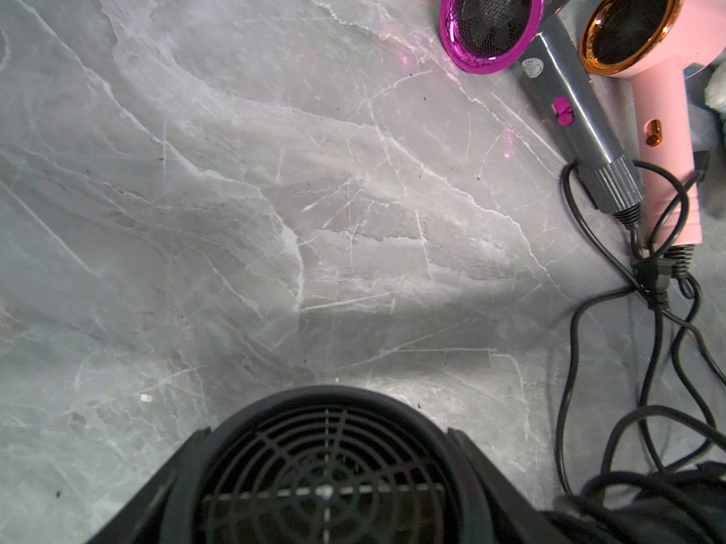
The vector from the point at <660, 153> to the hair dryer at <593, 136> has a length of 0.091 metres.
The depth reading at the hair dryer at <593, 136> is 0.281 metres.
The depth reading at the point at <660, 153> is 0.316 metres.
